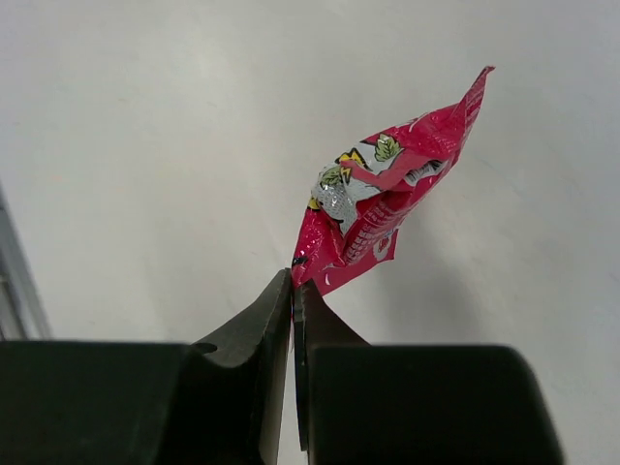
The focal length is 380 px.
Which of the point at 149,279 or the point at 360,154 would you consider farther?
the point at 149,279

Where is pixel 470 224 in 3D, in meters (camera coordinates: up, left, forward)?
(0.008, -0.092, 0.218)

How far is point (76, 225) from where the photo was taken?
0.289 m

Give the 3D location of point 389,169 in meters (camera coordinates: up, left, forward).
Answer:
(0.021, -0.024, 0.113)

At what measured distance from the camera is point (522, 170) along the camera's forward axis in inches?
8.29

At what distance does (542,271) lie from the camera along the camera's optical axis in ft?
0.688

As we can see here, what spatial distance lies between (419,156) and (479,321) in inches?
5.65

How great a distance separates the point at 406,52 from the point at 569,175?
0.115m

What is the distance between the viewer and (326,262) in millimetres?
129

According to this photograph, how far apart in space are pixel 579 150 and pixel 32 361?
0.814 feet

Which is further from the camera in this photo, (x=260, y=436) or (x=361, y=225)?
(x=361, y=225)

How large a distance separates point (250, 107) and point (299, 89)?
35mm

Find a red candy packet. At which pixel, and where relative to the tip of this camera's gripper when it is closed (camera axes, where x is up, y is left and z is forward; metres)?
(378, 208), offset (0.026, -0.027, -0.031)

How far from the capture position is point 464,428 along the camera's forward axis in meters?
0.029

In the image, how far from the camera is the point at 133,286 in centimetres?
27.7

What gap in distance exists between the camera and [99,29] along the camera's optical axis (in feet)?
0.914

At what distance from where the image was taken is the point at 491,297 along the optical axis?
0.217 meters

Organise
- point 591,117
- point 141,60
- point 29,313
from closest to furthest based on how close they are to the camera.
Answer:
point 591,117, point 141,60, point 29,313
